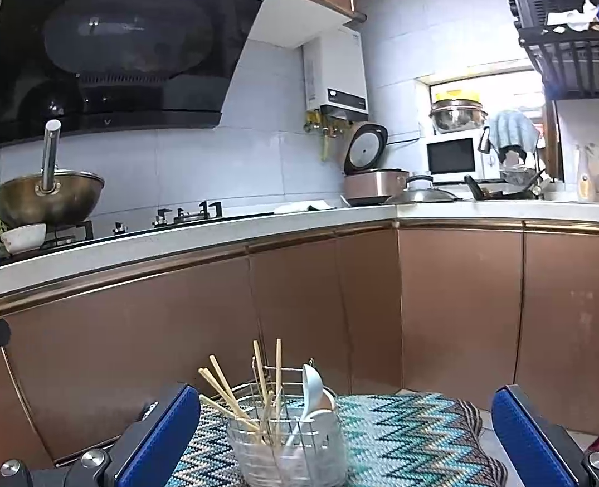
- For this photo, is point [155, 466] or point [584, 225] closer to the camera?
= point [155, 466]
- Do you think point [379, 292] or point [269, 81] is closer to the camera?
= point [379, 292]
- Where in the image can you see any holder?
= [290, 456]
